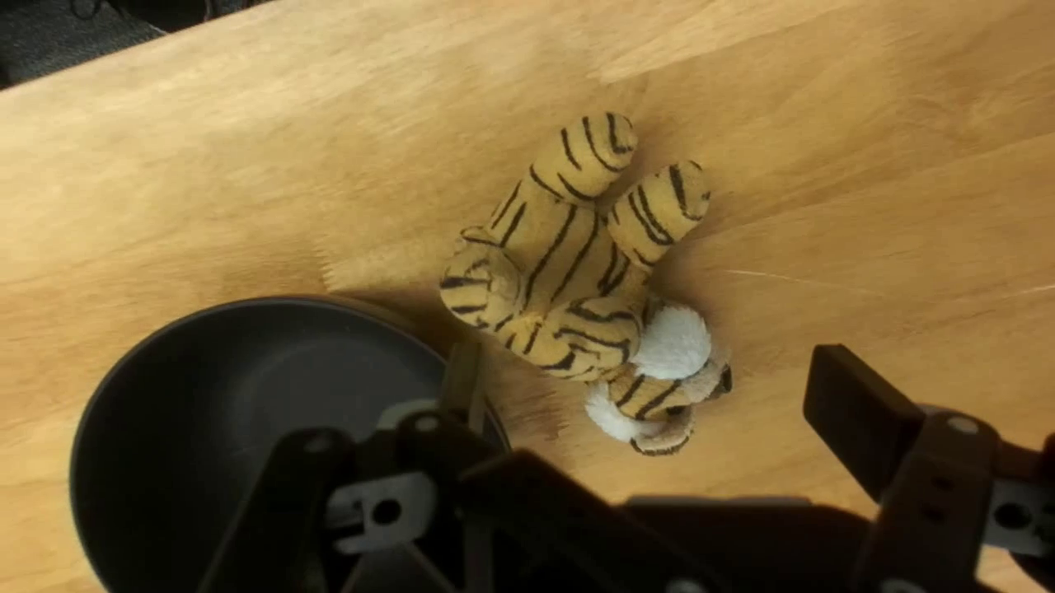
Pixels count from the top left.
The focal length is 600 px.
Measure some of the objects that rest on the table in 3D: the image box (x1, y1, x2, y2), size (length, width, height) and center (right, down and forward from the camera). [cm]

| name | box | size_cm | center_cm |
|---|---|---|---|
| tiger plush toy | [440, 113, 732, 455] | [11.9, 8.9, 9.7] | [3.9, -0.3, 23.0] |

